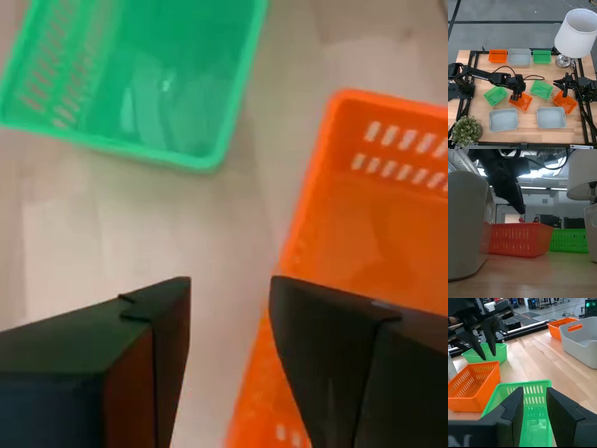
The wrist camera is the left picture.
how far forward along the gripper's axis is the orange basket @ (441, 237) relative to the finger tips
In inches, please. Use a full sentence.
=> The remaining forward travel before the fingers are even with the orange basket @ (441, 237) is 3.3 inches.
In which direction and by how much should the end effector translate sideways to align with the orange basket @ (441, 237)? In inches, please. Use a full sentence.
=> The side offset from the fingertips to the orange basket @ (441, 237) works out to 4.2 inches right.
